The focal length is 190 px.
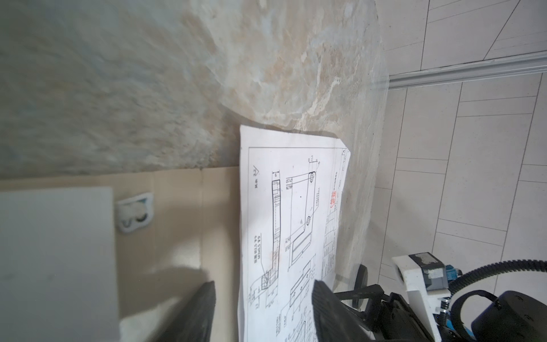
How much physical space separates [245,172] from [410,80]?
68.2 centimetres

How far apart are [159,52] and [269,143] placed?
0.069m

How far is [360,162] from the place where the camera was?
1.178ft

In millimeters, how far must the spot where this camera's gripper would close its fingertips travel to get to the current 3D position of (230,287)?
24

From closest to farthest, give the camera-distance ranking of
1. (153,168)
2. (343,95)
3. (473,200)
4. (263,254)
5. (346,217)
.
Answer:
(153,168)
(263,254)
(343,95)
(346,217)
(473,200)

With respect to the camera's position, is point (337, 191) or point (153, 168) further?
point (337, 191)

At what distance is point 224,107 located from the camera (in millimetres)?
90

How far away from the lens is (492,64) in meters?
0.454

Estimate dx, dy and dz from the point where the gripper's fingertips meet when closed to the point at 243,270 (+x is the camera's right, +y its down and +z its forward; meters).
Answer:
(-0.012, -0.002, 0.018)

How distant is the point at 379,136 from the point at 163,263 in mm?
598

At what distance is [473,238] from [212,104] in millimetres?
758

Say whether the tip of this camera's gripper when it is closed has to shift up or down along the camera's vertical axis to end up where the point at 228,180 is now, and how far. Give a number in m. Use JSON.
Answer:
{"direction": "up", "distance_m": 0.051}

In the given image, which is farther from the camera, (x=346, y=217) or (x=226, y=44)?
(x=346, y=217)

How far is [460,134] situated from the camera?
1.730 ft

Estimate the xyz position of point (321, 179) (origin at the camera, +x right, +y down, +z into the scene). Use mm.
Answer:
(59, -1, 199)

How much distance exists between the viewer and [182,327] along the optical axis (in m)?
0.063

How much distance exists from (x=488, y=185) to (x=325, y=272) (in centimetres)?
57.5

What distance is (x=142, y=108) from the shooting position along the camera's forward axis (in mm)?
64

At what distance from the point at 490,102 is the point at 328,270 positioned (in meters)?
0.628

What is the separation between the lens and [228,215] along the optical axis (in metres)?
0.100

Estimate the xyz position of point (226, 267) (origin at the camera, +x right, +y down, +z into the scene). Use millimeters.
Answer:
(-21, 44, 103)

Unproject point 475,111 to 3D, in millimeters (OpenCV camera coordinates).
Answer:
(564, -174, 510)

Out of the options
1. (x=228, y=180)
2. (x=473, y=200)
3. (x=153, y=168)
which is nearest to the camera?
(x=153, y=168)

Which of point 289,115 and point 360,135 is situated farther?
point 360,135

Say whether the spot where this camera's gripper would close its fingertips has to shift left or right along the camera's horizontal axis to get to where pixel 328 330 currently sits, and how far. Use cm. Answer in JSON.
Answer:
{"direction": "right", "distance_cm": 2.6}

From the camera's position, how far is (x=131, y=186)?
0.208 ft

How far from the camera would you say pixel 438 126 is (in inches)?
21.80
